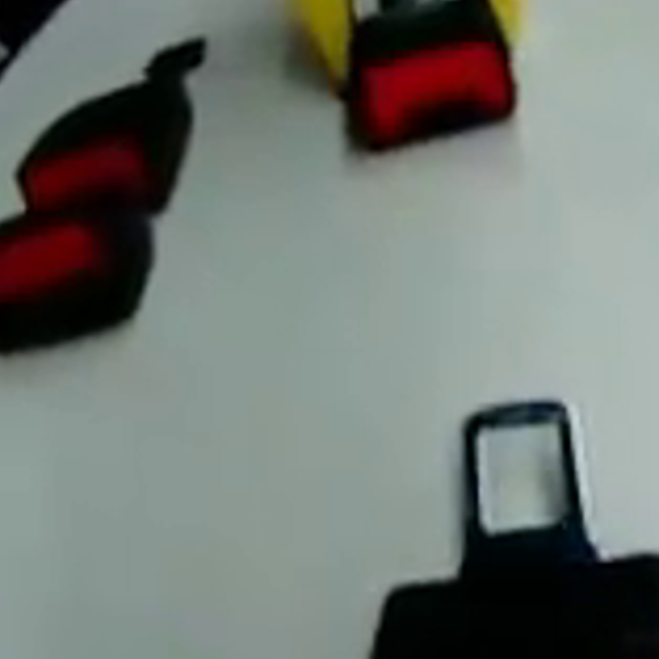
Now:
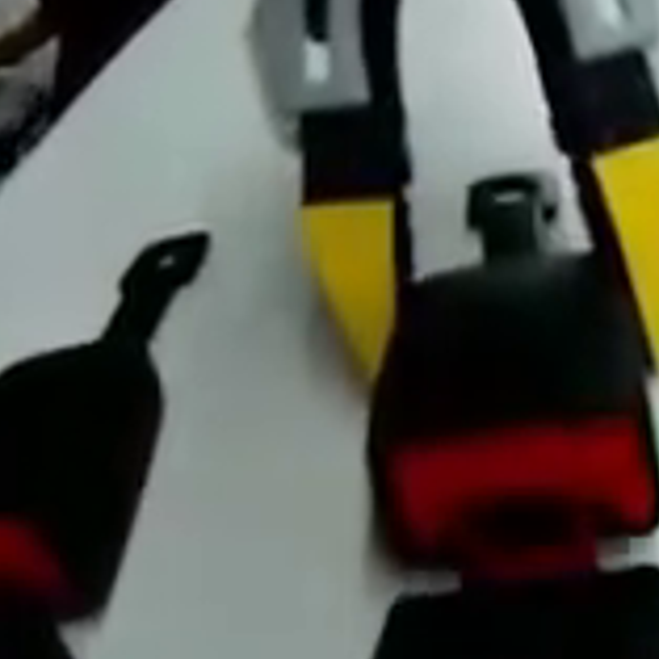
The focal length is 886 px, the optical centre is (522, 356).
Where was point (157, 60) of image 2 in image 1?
out of view
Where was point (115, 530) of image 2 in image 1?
[175, 178]
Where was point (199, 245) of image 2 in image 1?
[202, 51]
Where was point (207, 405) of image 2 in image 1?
[224, 125]
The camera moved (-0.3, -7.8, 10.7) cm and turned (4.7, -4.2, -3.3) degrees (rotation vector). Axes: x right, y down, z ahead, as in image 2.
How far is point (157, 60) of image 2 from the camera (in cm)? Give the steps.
Same point in image 1: out of view, so can't triangulate
Depth ≈ 51.1 cm
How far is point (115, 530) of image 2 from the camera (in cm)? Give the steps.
Same point in image 1: (175, 178)
Lens distortion: too large to triangulate
Depth ≈ 16.9 cm
